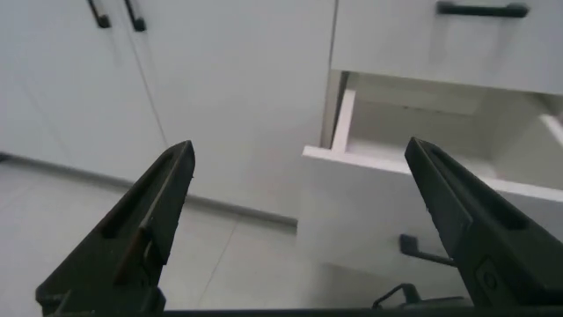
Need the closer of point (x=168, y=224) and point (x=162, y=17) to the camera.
point (x=168, y=224)

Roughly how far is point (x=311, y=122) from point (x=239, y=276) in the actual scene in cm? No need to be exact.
about 47 centimetres

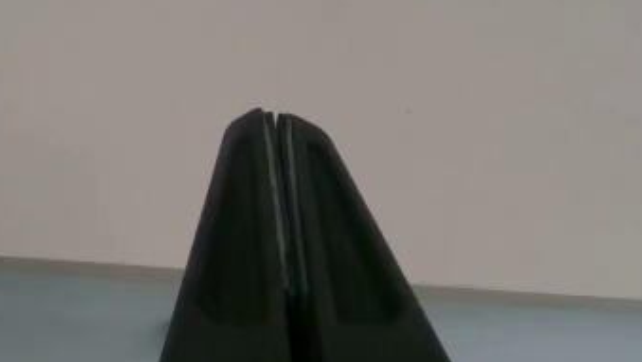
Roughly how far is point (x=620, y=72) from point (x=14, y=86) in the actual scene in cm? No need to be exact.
about 44 centimetres

